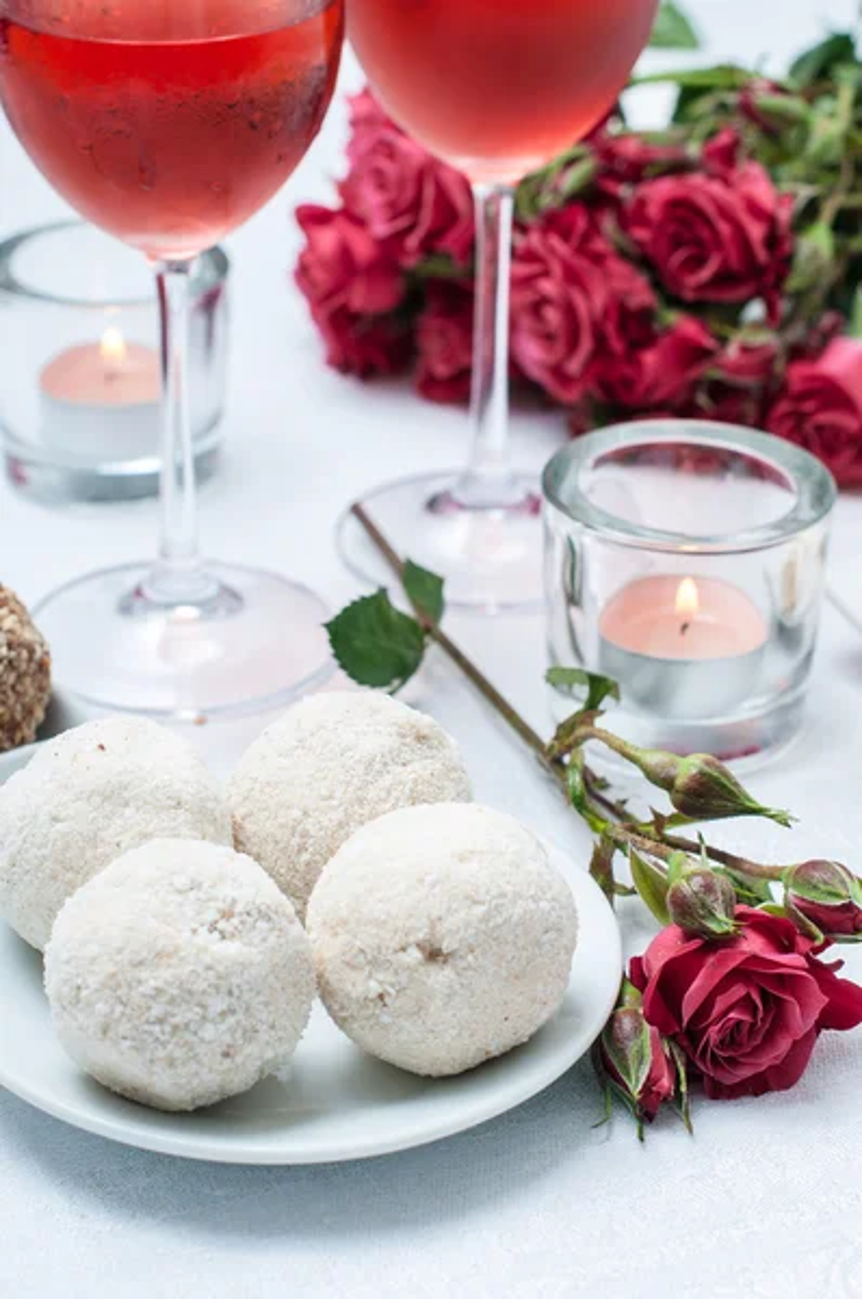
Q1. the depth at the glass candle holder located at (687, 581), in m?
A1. about 0.694 m

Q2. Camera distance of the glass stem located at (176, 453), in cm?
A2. about 74.5 cm

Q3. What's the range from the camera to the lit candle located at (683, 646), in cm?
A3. about 69.2 cm

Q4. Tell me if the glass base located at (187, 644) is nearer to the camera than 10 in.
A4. nope

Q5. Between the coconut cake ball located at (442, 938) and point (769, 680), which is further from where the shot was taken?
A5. point (769, 680)

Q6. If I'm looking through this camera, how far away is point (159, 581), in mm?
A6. about 771 mm

